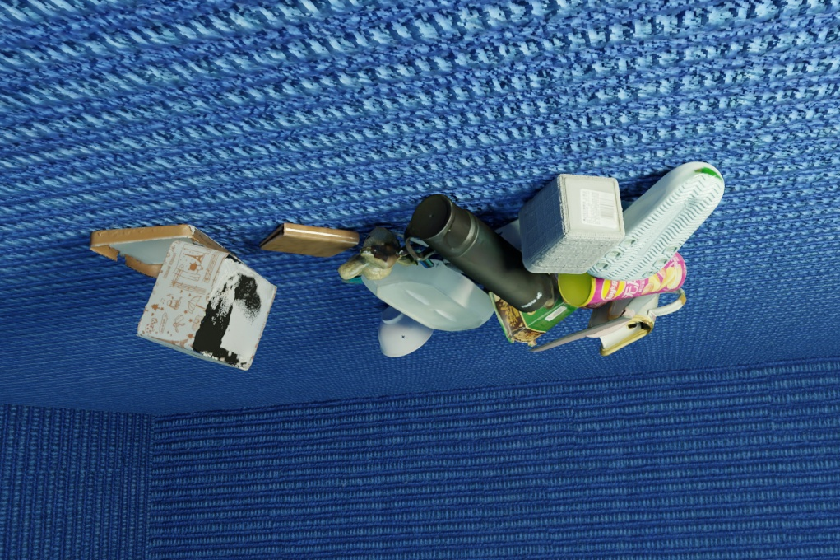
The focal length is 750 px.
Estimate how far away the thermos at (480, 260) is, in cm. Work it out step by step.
Edges: (415, 208), (553, 302)
True span parallel to the image plane ≈ 21.6 cm
Apparent span = √((553 - 415)² + (302 - 208)²) = 167 px
Depth = focal length × true span / apparent span = 750 × 21.6 / 167 = 97.0 cm
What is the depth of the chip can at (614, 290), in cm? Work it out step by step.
Edges: (560, 294), (686, 271)
True span parallel to the image plane ≈ 19.3 cm
Apparent span = √((686 - 560)² + (294 - 271)²) = 128 px
Depth = focal length × true span / apparent span = 750 × 19.3 / 128 = 113.1 cm
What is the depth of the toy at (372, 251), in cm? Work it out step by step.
Edges: (342, 279), (399, 239)
True span parallel to the image plane ≈ 9.6 cm
Apparent span = √((399 - 342)² + (279 - 239)²) = 70 px
Depth = focal length × true span / apparent span = 750 × 9.6 / 70 = 102.9 cm
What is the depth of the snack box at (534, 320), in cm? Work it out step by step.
Edges: (492, 302), (576, 307)
True span parallel to the image plane ≈ 13.3 cm
Apparent span = √((576 - 492)² + (307 - 302)²) = 84 px
Depth = focal length × true span / apparent span = 750 × 13.3 / 84 = 118.8 cm
